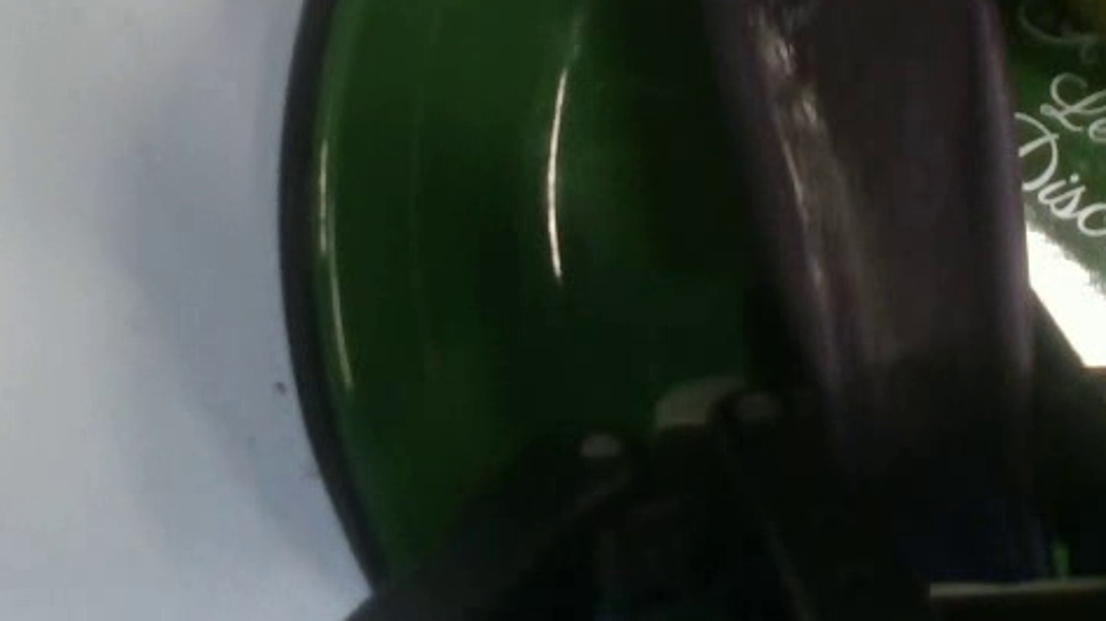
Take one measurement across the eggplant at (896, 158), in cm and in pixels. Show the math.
Real size ~ 3.0 cm
Opposite edges: (751, 189), (1012, 135)
Size in the image = sqrt((1012 - 751)**2 + (189 - 135)**2) = 267 px
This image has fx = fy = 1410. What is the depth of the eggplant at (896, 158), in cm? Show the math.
Depth = focal length * real size / size in the image = 1410 * 3.0 / 267 = 15.8 cm
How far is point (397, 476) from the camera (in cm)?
19.6
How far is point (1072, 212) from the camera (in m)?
0.22
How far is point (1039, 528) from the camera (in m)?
0.15
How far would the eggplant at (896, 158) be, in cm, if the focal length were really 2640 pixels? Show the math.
Depth = focal length * real size / size in the image = 2640 * 3.0 / 267 = 29.7 cm
